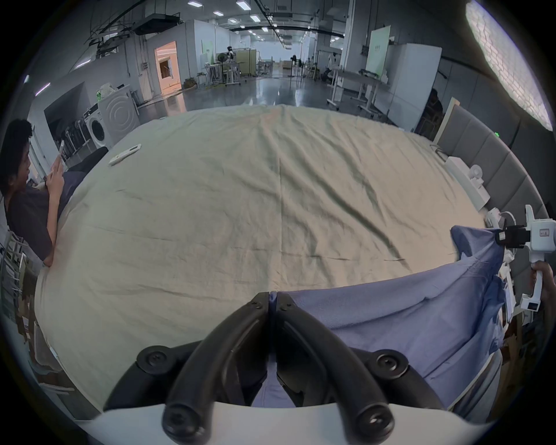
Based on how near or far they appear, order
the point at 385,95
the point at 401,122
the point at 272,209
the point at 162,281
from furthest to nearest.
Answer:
1. the point at 385,95
2. the point at 401,122
3. the point at 272,209
4. the point at 162,281

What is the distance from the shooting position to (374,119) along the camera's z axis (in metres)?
2.277

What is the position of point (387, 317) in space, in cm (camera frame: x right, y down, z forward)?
(14.7, 12.8, 16.7)

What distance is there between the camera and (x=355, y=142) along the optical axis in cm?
46.3

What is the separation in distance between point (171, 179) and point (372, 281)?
44.2 cm

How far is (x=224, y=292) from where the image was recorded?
0.194 m

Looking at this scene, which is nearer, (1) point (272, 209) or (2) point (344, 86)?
(1) point (272, 209)

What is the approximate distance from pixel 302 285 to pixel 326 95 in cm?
438.6

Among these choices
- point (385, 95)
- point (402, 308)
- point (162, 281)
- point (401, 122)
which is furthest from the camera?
point (385, 95)

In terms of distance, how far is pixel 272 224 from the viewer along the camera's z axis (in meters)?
0.258

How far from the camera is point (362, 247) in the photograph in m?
0.240

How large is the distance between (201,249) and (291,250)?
134 millimetres

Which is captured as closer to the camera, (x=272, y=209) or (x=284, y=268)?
(x=284, y=268)

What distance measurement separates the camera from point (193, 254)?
222 mm

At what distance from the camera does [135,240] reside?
226 millimetres

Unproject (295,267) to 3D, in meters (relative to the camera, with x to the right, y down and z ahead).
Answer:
(0.023, 0.061, 0.219)

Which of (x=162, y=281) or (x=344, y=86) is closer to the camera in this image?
(x=162, y=281)

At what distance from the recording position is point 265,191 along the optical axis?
0.986ft

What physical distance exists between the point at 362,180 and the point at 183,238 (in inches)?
14.99

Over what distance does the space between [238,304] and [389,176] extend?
452 millimetres

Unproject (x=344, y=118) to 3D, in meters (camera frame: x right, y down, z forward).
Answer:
(0.300, -0.472, 0.609)

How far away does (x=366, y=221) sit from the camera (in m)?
0.270

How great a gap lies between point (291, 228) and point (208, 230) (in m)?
0.131
